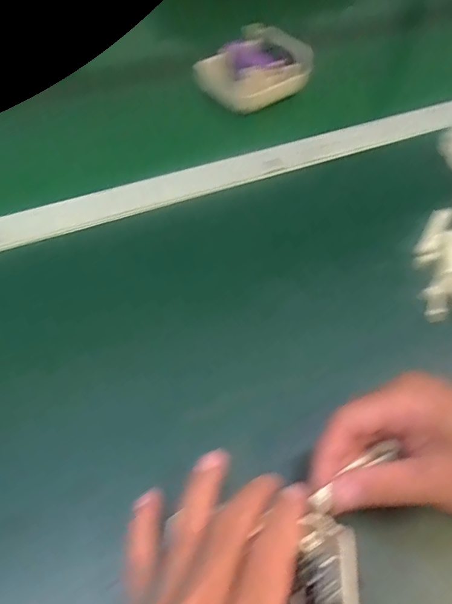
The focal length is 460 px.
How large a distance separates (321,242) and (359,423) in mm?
261

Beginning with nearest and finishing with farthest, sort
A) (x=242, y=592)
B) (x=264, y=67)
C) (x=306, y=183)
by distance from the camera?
(x=242, y=592)
(x=306, y=183)
(x=264, y=67)

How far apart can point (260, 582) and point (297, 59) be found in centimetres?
51.3

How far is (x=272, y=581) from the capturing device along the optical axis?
20.0 cm

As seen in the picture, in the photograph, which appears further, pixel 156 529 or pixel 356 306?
pixel 356 306

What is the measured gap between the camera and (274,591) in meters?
0.198

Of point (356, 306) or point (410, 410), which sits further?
point (356, 306)

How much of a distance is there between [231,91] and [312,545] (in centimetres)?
46.4

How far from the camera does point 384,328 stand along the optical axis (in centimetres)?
46.6

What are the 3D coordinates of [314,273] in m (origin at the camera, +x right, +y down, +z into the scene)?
(0.092, -0.029, 0.474)

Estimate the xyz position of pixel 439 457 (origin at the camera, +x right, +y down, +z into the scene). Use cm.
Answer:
(10.7, 7.8, 22.9)

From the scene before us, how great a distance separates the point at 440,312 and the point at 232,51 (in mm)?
370

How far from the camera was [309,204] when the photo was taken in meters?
0.466

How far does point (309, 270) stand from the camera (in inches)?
18.67

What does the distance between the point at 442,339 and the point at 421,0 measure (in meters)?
0.831

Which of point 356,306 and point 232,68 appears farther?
point 232,68

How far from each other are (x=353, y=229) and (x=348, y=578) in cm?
33.8

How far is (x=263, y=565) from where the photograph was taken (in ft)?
0.674

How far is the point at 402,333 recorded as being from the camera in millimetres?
461

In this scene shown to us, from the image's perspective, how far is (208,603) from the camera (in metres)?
0.193

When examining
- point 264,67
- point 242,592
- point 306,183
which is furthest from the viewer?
point 264,67

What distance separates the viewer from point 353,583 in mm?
219

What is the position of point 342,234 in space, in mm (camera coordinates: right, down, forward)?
(121, -70, 476)
